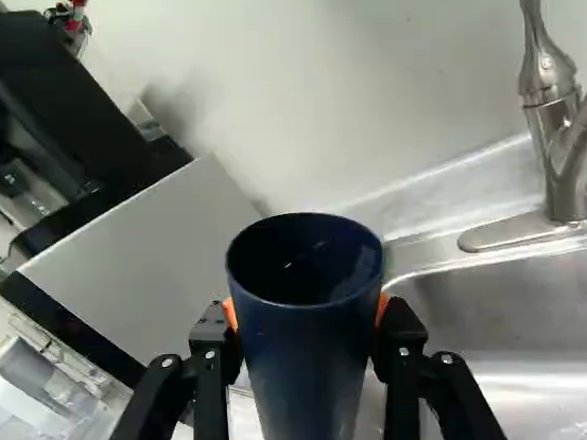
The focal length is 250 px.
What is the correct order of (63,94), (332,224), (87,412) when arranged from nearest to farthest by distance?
(332,224) → (63,94) → (87,412)

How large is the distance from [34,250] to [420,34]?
57.3 centimetres

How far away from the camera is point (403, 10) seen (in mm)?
347

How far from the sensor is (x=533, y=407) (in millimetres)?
315

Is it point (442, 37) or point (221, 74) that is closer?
point (442, 37)

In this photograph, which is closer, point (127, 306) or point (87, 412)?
point (127, 306)

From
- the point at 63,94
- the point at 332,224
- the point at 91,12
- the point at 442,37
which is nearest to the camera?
the point at 332,224

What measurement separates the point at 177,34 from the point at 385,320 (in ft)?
1.95

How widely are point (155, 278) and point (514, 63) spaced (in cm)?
57.0

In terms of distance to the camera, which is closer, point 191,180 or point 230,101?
point 191,180

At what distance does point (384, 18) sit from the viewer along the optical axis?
1.181 ft

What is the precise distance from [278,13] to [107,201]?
1.259 ft

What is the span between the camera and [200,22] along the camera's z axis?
1.533 ft

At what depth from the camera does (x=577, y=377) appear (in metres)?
0.30

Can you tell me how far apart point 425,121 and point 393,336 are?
390 mm

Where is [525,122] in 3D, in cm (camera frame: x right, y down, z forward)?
(32.8, -13.8, 35.0)

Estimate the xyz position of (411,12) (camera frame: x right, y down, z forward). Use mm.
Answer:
(155, -272, 345)

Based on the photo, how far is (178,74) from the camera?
1.778 feet

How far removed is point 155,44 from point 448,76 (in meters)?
0.53

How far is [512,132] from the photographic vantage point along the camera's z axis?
0.36m

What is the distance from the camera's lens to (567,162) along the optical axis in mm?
244

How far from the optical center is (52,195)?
0.45 m

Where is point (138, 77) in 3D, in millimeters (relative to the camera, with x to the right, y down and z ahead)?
(-336, -307, 587)
